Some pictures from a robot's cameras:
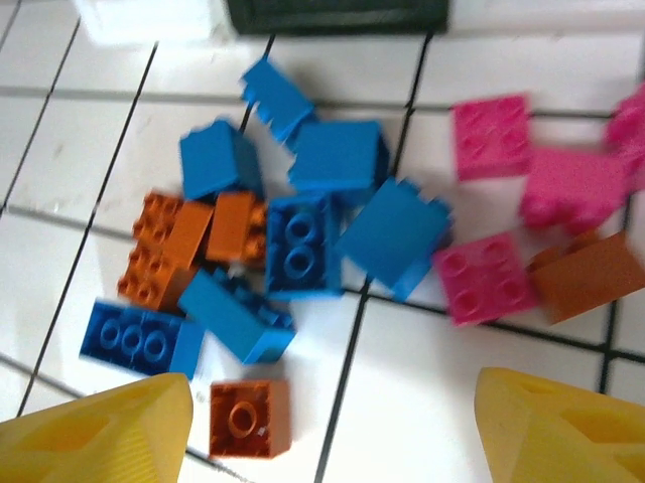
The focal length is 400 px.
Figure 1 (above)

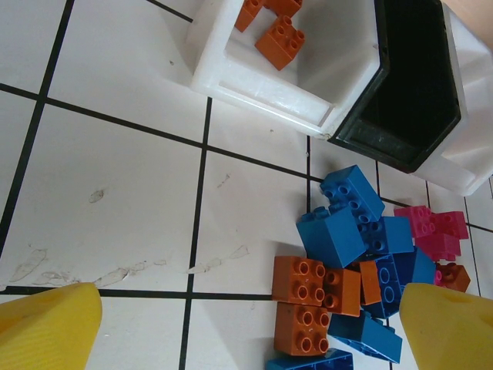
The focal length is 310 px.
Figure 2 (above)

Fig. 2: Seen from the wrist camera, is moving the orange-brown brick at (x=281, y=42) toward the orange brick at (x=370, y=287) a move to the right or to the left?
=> right
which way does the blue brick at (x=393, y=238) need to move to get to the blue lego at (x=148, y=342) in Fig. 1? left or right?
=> left
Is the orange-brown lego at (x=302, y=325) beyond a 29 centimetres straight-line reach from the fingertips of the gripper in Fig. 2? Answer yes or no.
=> no
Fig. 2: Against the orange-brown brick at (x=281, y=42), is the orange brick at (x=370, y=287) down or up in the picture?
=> down
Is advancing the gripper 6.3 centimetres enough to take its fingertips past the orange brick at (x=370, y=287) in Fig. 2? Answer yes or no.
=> no
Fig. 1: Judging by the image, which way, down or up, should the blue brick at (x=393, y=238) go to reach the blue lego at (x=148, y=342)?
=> down
